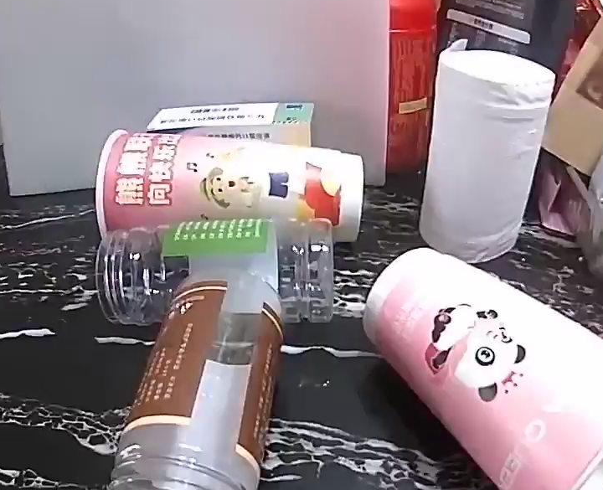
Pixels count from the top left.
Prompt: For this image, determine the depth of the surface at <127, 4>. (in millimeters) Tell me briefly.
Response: The range from the camera to the surface at <127, 4> is 363 mm.

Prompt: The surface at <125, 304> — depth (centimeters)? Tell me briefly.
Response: From the viewpoint of this photo, the surface at <125, 304> is 28.1 cm away.

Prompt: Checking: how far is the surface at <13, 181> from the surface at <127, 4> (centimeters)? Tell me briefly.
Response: The distance of the surface at <13, 181> from the surface at <127, 4> is about 21.4 cm.

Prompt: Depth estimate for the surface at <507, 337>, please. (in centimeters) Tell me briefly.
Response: Relative to the camera, the surface at <507, 337> sits at a depth of 19.4 cm.

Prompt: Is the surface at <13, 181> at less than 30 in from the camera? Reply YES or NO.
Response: YES

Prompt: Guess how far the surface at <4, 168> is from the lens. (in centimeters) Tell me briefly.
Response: Seen from the camera, the surface at <4, 168> lies at a depth of 52.6 cm.

